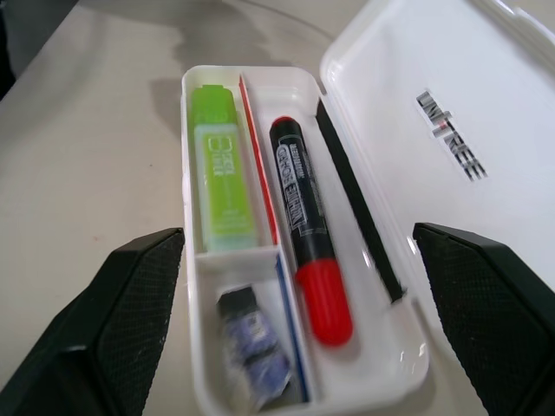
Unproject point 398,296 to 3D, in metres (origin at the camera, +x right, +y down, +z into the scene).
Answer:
(0.056, 0.040, 0.152)

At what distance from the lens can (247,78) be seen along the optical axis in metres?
0.22

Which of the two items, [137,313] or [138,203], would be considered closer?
[137,313]

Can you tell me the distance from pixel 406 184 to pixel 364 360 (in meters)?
0.08

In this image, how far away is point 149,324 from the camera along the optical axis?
7.5 centimetres

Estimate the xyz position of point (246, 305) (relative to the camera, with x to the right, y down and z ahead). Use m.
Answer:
(-0.011, 0.039, 0.137)

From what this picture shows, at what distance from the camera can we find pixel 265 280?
159 mm

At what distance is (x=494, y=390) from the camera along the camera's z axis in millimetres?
68

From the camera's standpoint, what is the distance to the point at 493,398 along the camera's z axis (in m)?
0.07

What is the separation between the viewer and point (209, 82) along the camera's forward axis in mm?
211

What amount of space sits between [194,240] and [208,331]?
0.04 m

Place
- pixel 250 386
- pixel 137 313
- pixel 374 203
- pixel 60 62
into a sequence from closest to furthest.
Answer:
pixel 137 313, pixel 250 386, pixel 374 203, pixel 60 62

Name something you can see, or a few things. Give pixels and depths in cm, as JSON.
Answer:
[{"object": "red marker", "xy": [305, 229], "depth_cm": 16.0}, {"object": "green marker", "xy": [221, 185], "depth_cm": 16.3}, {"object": "short purple-grey stub", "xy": [252, 342], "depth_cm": 12.8}]

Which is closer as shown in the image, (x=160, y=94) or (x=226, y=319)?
(x=226, y=319)

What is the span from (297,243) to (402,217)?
51mm

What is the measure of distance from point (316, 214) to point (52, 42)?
23.1cm

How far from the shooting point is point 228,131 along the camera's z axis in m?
0.18

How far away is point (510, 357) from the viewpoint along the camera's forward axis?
0.213 feet
